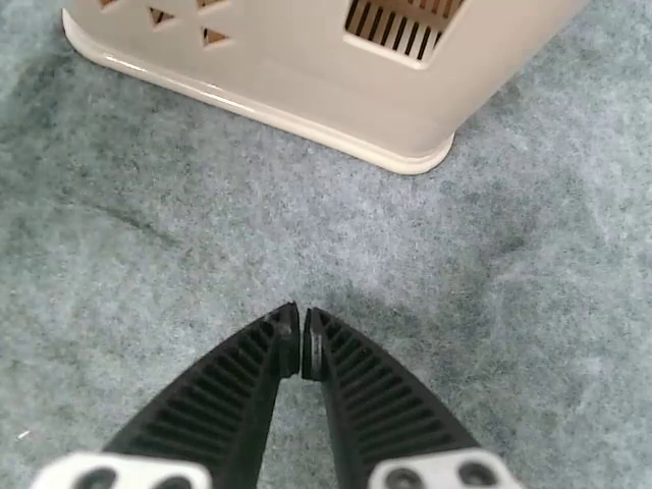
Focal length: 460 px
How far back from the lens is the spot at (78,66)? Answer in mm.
~162 mm
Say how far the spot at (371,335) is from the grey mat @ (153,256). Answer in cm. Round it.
~8 cm
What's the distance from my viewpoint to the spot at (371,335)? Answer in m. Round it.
~0.16 m
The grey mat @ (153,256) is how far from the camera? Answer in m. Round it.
~0.15 m
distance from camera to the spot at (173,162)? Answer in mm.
~160 mm
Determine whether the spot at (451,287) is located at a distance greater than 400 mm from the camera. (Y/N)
N
